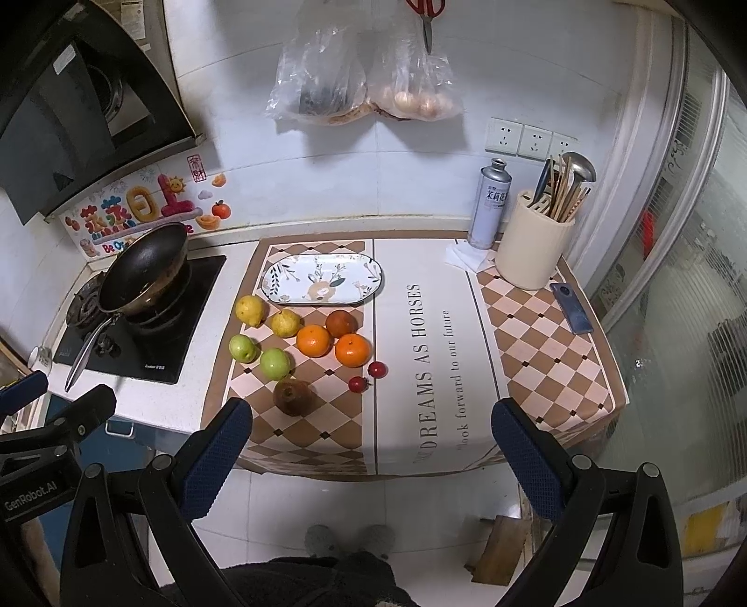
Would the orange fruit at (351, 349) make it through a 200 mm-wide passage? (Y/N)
Y

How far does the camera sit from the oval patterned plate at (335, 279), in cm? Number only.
65.6

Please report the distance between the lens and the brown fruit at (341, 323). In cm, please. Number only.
53.2

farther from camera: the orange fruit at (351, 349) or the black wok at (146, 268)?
black wok

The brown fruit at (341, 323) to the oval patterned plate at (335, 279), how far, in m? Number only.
0.160

